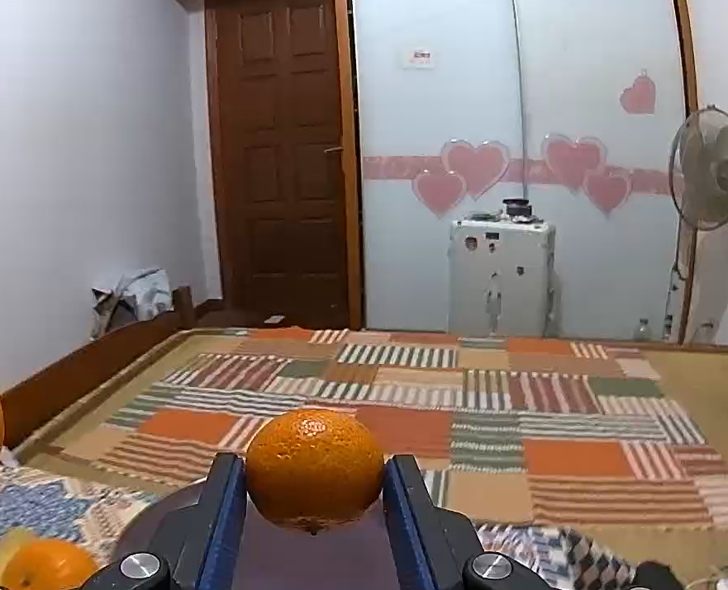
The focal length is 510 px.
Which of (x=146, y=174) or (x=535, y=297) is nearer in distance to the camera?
(x=535, y=297)

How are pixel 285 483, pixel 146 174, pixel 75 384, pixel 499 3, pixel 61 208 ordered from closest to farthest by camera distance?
pixel 285 483 < pixel 75 384 < pixel 61 208 < pixel 499 3 < pixel 146 174

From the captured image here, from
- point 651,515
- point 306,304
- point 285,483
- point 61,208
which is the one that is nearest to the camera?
point 285,483

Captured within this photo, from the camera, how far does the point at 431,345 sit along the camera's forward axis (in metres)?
1.317

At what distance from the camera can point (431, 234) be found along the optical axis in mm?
2163

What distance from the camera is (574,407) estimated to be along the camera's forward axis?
3.079 ft

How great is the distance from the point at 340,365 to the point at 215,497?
1.095m

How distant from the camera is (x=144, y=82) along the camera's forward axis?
2.239 m

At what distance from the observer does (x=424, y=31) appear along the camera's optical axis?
197.3 cm

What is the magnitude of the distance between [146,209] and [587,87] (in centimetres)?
210.3

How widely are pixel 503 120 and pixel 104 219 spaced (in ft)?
5.695

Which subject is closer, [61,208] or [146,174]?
[61,208]

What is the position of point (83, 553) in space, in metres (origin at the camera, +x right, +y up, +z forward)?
(-0.159, -0.146, 0.233)

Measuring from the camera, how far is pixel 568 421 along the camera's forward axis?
88.4 centimetres

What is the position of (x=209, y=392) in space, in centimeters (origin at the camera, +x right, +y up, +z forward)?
(-32.9, -20.6, 104.2)

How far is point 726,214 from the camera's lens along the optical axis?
146.8cm

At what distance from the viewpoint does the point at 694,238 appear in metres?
1.724

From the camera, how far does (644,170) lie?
6.281 feet

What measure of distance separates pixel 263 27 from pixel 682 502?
9.599 feet

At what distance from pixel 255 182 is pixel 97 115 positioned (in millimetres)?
1097

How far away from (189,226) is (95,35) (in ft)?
4.152

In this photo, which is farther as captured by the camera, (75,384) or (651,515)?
(75,384)

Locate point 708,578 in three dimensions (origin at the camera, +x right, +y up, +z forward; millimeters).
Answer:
(443, -329, 454)
